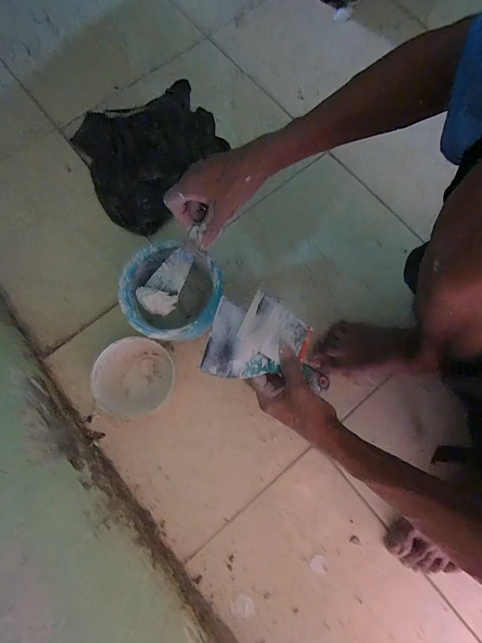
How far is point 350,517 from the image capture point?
0.479m

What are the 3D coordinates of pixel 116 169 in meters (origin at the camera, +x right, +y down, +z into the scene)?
(-0.239, -0.293, 0.596)

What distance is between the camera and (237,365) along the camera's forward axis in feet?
1.235

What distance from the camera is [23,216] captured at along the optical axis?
1.955 feet

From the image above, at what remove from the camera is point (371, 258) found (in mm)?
580

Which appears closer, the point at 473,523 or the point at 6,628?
the point at 6,628

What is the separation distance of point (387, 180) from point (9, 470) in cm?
72.8

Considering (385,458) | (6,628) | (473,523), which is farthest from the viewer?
(385,458)

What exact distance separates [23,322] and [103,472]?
0.295m

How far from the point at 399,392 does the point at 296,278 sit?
0.257 m

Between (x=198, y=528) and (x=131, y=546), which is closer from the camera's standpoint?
(x=131, y=546)

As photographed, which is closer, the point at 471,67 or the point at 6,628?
the point at 6,628

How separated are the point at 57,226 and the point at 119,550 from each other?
1.810ft

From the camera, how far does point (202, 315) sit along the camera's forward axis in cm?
43.2

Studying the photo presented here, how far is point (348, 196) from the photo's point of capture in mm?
609

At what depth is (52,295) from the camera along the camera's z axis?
0.568 meters

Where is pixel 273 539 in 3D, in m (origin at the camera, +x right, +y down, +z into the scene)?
(0.049, 0.329, 0.468)

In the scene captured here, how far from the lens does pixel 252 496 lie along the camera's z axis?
19.05 inches

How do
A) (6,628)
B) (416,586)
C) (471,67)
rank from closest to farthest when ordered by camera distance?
(6,628)
(471,67)
(416,586)

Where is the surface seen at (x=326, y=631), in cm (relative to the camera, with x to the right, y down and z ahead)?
(12.3, 44.8, 44.9)

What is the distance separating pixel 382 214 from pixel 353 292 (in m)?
0.184

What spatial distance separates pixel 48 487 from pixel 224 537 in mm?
267

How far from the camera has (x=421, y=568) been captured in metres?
0.456
